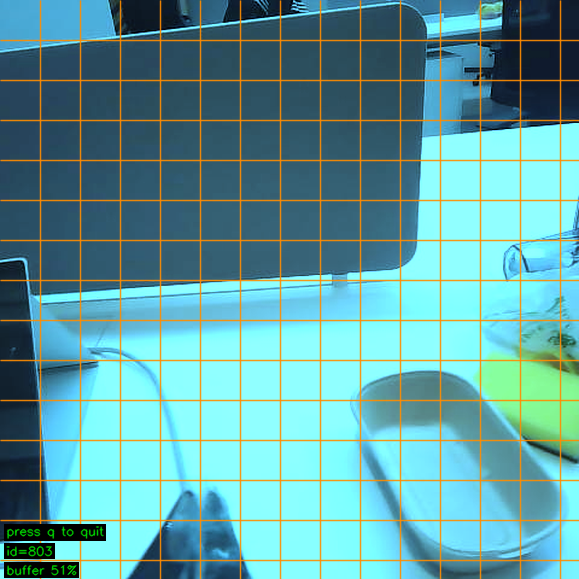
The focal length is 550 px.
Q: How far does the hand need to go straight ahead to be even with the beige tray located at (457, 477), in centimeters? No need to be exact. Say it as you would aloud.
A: Twenty-five centimetres.
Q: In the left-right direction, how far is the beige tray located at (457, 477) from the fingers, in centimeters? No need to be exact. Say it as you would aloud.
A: Eighteen centimetres right.
